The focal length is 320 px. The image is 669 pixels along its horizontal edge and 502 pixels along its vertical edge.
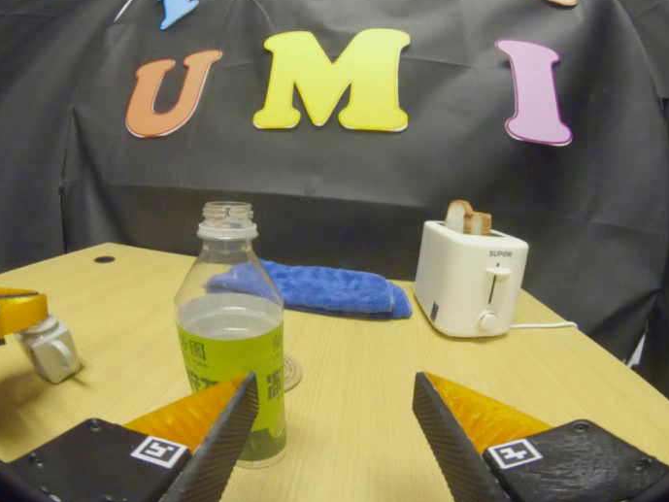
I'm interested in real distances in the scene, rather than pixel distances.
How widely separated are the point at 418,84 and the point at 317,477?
733 mm

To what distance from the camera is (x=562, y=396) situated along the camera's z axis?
0.240 m

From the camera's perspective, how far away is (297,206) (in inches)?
25.79

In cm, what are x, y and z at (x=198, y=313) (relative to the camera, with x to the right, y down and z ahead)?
(-6.9, 3.6, 14.6)

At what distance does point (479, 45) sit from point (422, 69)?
170 millimetres

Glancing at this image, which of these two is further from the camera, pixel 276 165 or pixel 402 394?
pixel 276 165

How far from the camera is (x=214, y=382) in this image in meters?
0.147

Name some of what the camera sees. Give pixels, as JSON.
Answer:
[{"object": "teapot", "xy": [50, 348]}, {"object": "water bottle", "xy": [233, 333]}]

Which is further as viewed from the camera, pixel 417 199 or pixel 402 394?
pixel 417 199

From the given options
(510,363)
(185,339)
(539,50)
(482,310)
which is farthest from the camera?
(539,50)

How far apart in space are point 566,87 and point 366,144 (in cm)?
50.1

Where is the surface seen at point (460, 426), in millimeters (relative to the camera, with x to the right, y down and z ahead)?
(45, 73, 89)

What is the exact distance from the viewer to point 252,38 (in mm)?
633

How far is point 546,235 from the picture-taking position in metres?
0.550

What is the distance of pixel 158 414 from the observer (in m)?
0.092

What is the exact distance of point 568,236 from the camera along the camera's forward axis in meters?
0.532

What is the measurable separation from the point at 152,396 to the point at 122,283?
0.383 metres

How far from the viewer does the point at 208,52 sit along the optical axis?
668 mm
